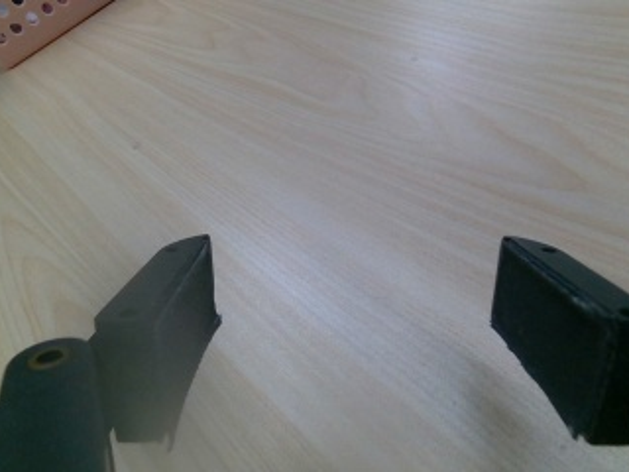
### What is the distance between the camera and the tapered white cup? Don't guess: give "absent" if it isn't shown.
absent

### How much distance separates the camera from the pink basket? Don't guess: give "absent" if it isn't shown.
Close to 0.346 metres.

